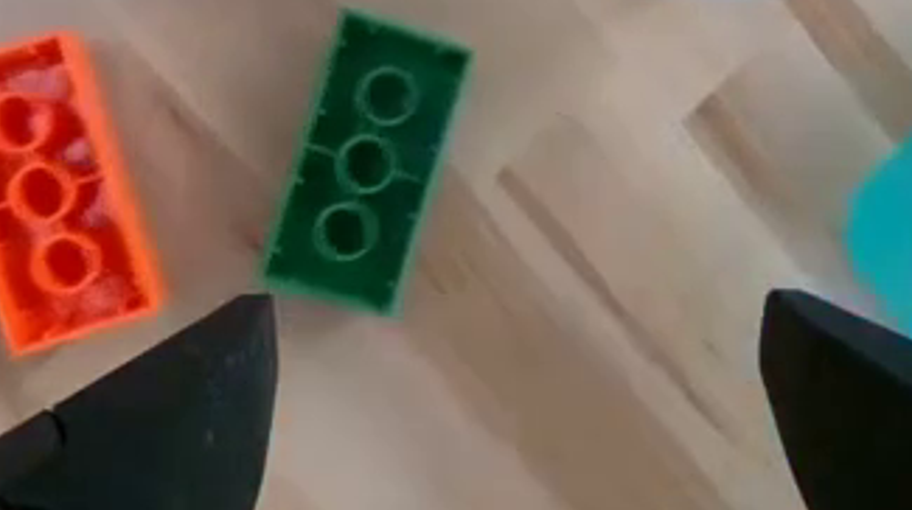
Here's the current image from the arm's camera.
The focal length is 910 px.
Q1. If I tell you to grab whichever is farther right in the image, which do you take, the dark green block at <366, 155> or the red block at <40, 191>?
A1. the dark green block

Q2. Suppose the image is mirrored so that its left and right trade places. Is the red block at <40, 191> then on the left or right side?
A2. right

